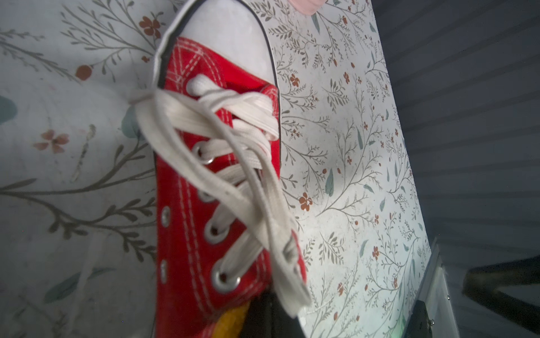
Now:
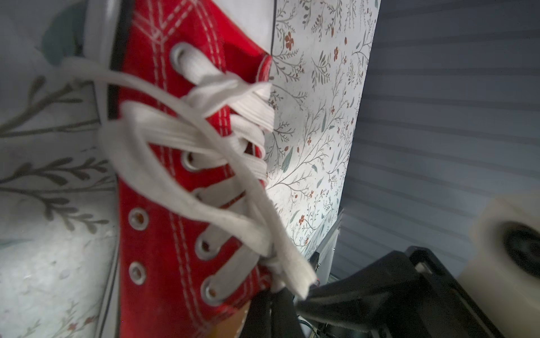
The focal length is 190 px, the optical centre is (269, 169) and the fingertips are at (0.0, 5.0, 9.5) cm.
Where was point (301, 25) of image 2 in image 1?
[302, 66]
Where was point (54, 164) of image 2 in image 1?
[129, 204]
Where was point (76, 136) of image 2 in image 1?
[142, 182]
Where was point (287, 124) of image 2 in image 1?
[316, 147]
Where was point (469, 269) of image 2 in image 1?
out of view
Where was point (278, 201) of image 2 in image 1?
[335, 229]
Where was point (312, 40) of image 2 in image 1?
[317, 74]
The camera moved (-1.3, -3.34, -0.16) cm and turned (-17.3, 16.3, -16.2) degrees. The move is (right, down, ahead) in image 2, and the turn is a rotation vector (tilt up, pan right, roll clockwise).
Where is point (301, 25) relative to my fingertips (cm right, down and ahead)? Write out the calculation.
Same point in image 1: (302, 66)
Lens distortion: small
With the camera's turn undone = (302, 66) rotated by (17.3, -16.3, 16.2) degrees = (291, -10)
Shift in y = -10 - 25 = -35 px
Pixels from centre = -10 - 169 = -179 px
Depth = (focal length * move down - pixels from centre * move ahead) / shift = (190 * (-3.34) - (-179) * (-0.16)) / (-35) = (-634.6 - 28.64) / (-35) = -663.24 / (-35) = 18.9 cm
Right of the camera ≈ 3.2 cm
Down from the camera ≈ -13.4 cm
Offset = (right, down, depth) - fingertips = (3.2, -13.4, 18.9) - (0.0, 5.0, 9.5) = (3.2, -18.4, 9.4) cm
Would closing now pinch that exact spot? no
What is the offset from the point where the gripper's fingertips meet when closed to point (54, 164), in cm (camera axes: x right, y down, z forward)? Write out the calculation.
Same point in image 1: (129, 204)
Lens distortion: small
With the camera's turn undone = (129, 204) rotated by (17.3, -16.3, 16.2) degrees = (17, 83)
Shift in y = 83 - 164 = -81 px
Pixels from centre = 83 - 169 = -86 px
Depth = (focal length * move down - pixels from centre * move ahead) / shift = (190 * (-3.34) - (-86) * (-0.16)) / (-81) = (-634.6 - 13.76) / (-81) = -648.36 / (-81) = 8.0 cm
Right of the camera = (x - centre x) * depth / focal length = (54 - 269) * 8.0 / 190 = -9.1 cm
Down from the camera = (y - centre y) * depth / focal length = (164 - 169) * 8.0 / 190 = -0.2 cm
Offset = (right, down, depth) - fingertips = (-9.1, -0.2, 8.0) - (0.0, 5.0, 9.5) = (-9.1, -5.2, -1.5) cm
Would closing now pinch that exact spot? no
